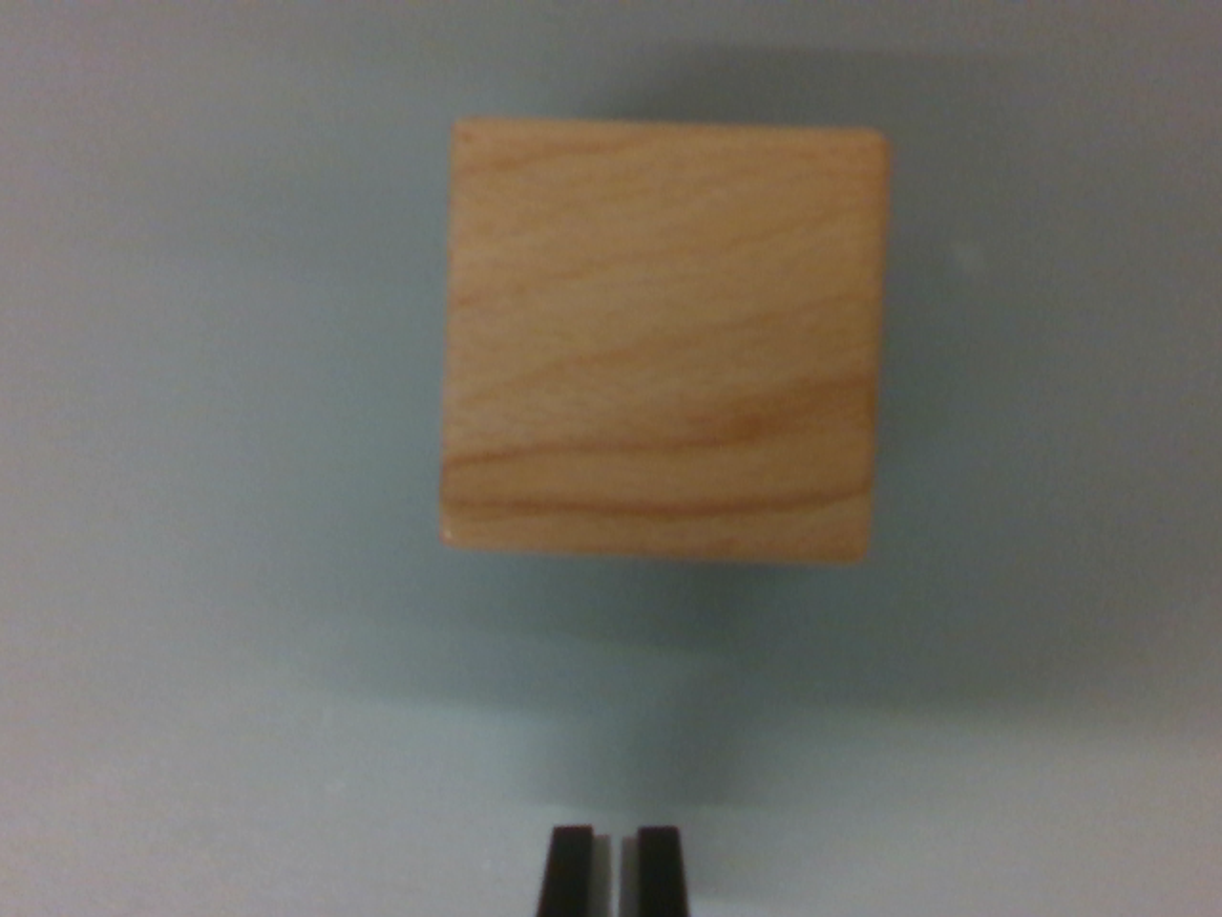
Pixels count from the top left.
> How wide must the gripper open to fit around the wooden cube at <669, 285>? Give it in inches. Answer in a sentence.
The span of the wooden cube at <669, 285> from edge to edge is 1.7 in.
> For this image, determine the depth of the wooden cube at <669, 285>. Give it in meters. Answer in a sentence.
Seen from the camera, the wooden cube at <669, 285> lies at a depth of 0.117 m.
